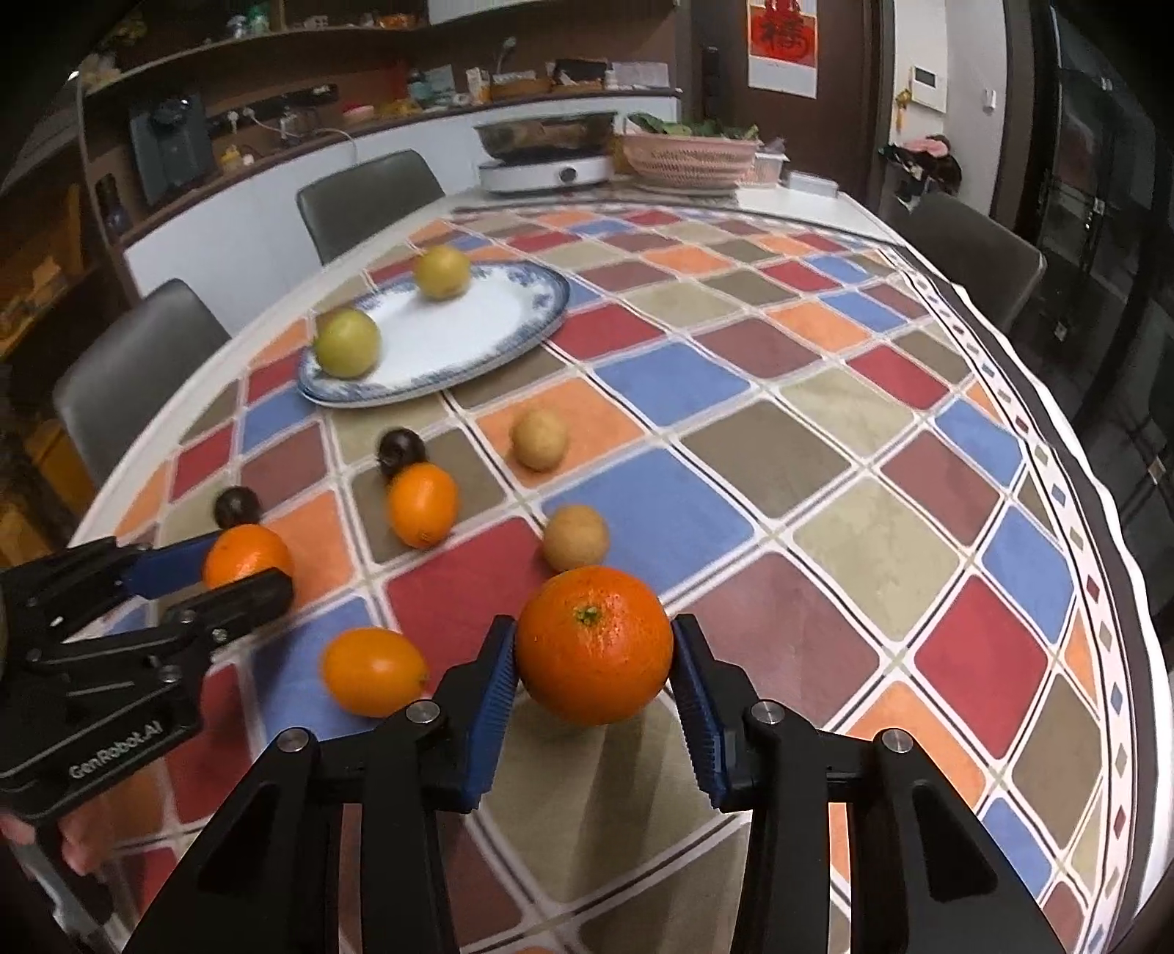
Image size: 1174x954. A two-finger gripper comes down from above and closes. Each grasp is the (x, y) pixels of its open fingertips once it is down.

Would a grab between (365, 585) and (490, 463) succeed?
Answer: Yes

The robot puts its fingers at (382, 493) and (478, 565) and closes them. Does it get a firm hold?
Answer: Yes

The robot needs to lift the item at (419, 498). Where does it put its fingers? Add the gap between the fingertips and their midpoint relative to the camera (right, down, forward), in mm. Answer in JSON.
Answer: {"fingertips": [[377, 550], [484, 491]], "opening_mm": 53, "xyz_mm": [-69, 6, 182]}

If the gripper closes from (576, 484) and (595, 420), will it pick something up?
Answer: No

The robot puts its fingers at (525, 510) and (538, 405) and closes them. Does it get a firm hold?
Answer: Yes

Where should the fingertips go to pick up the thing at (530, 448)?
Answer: [[492, 461], [592, 442]]

